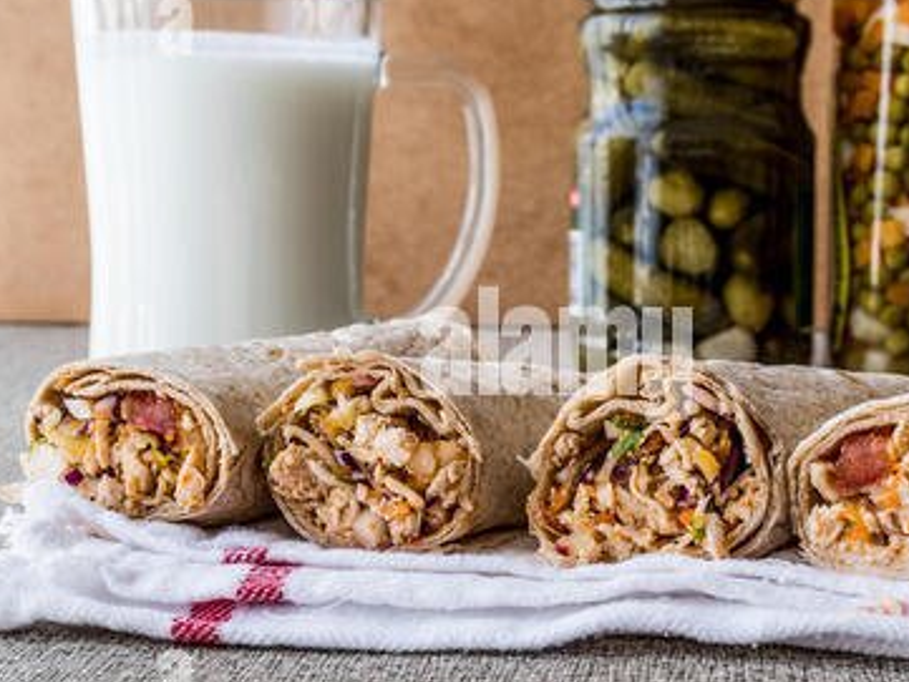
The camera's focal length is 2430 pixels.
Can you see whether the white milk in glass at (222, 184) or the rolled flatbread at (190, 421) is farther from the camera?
The white milk in glass

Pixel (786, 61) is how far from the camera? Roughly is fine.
26 inches

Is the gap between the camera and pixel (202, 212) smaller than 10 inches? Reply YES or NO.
NO

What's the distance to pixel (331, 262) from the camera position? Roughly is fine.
26 inches

